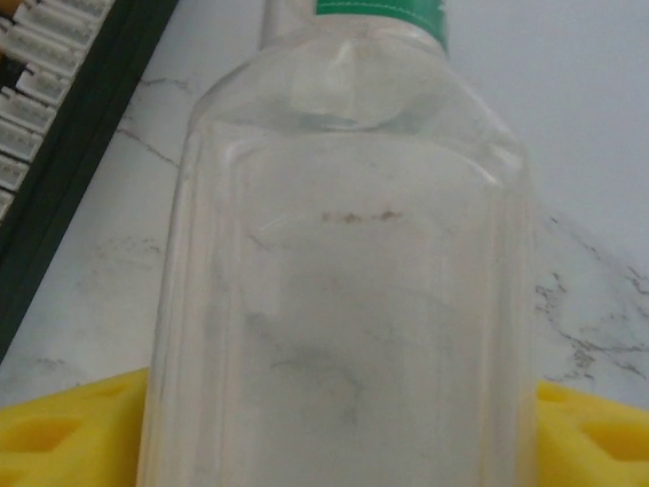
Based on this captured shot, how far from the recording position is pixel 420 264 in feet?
0.383

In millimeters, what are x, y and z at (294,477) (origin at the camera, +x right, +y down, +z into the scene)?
(-8, 59, 111)

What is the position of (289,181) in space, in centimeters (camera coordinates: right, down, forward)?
(-0.9, -1.6, 11.4)

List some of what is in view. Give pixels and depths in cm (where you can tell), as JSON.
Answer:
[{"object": "clear bottle", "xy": [347, 303]}, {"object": "black connector strip", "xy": [38, 175], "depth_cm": 9.9}]

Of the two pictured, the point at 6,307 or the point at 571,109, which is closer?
the point at 6,307

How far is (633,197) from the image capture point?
12.6 cm

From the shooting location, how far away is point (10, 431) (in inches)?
2.71

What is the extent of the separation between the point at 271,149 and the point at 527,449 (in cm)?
8.5

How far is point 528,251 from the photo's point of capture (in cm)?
12.1

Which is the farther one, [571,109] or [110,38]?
[571,109]

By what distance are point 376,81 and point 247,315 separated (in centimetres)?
6.5

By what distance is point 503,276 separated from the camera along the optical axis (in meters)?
0.119

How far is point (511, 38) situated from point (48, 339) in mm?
149

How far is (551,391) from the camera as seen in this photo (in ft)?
0.270

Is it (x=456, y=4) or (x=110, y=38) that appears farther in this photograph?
(x=456, y=4)

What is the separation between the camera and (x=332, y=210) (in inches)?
4.53

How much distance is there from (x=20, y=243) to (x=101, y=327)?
0.027m

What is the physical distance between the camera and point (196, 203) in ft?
0.369
